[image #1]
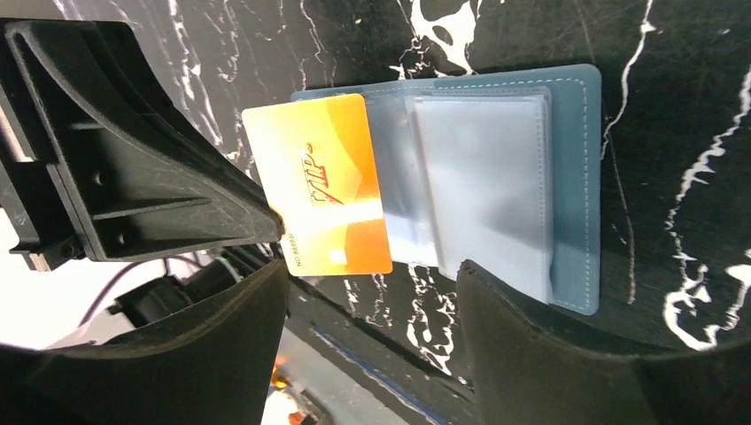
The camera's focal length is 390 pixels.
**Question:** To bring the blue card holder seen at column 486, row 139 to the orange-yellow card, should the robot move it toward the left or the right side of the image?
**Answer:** left

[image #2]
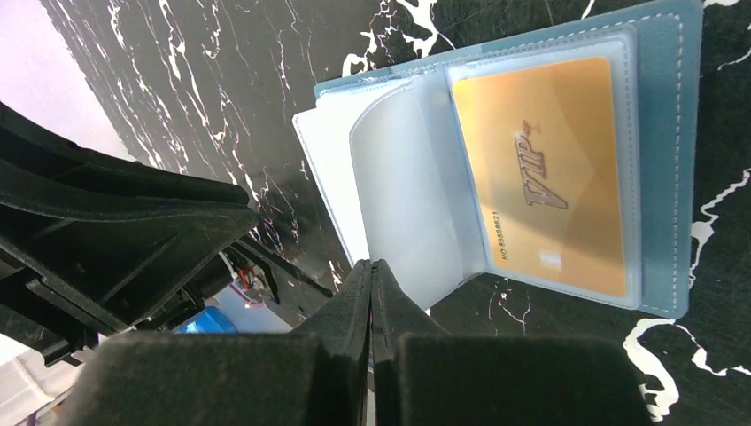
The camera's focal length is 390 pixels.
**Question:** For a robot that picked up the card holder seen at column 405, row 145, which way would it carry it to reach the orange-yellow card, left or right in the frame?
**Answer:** right

